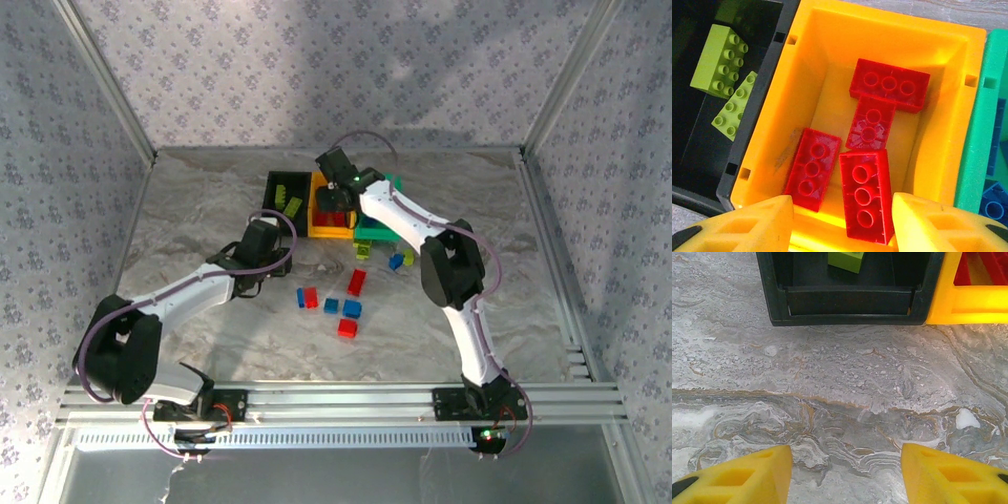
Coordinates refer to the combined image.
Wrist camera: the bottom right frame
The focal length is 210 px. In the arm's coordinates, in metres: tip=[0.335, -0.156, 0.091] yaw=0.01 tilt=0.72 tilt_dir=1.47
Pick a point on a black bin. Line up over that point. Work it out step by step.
Black bin: pixel (850, 302)
Going straight down, the gripper lands at: (837, 446)
Gap right in the picture ≈ 0.008 m
Gap up in the picture ≈ 0.104 m
Picture right, in the arm's axes = (cos(yaw), sin(yaw)) = (cos(0.01), sin(0.01)) = (1.000, 0.010)
Picture up, in the arm's axes = (-sin(yaw), cos(yaw)) = (-0.010, 1.000)
Move = gap right * picture right + gap up * picture up = 0.008 * (1.000, 0.010) + 0.104 * (-0.010, 1.000) = (0.007, 0.104) m
Target = tip + move = (0.335, -0.156) + (0.007, 0.104) = (0.342, -0.052) m
Distance to move = sqrt(0.007^2 + 0.104^2) = 0.104 m
Lined up before moving (within 0.02 m)? 0.104 >= 0.02, so no
